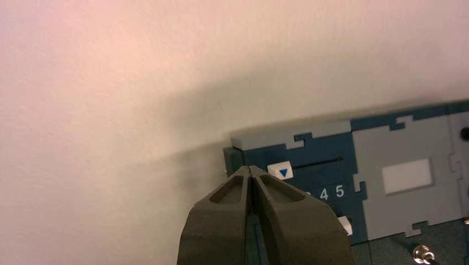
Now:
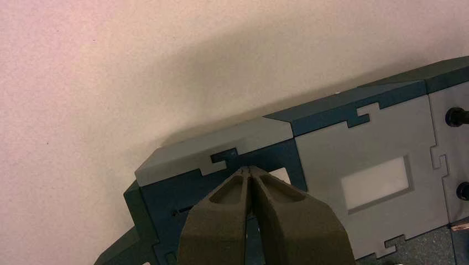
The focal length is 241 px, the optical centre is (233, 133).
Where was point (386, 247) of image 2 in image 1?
[413, 229]
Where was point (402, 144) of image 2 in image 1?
[428, 149]
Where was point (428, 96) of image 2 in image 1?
[448, 116]
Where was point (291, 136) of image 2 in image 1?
[349, 130]
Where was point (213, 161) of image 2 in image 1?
[295, 140]
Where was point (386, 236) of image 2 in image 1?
[414, 220]
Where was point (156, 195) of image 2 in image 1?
[253, 158]
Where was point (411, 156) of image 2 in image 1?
[434, 159]
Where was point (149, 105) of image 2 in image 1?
[226, 103]
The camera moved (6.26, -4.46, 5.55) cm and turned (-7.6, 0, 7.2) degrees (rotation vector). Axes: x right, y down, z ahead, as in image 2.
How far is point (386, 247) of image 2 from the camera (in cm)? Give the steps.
Same point in image 1: (413, 229)
Lens distortion: small
Corrected for the turn = (413, 229) rotated by (7.6, 0, -7.2) degrees = (415, 172)
Disparity in y = 172 - 247 = -75 px
Pixels from centre = 172 - 133 = 39 px
Depth = (focal length * move down - pixels from centre * move ahead) / disparity = (241 * (-4.46) - 39 * 5.55) / (-75) = (-1074.86 - 216.45) / (-75) = -1291.31 / (-75) = 17.2 cm
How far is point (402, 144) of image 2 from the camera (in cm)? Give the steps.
Same point in image 1: (428, 149)
Lens distortion: small
Corrected for the turn = (428, 149) rotated by (7.6, 0, -7.2) degrees = (428, 92)
Disparity in y = 92 - 144 = -52 px
Pixels from centre = 92 - 133 = -41 px
Depth = (focal length * move down - pixels from centre * move ahead) / disparity = (241 * (-4.46) - (-41) * 5.55) / (-52) = (-1074.86 - (-227.55)) / (-52) = -847.31 / (-52) = 16.3 cm
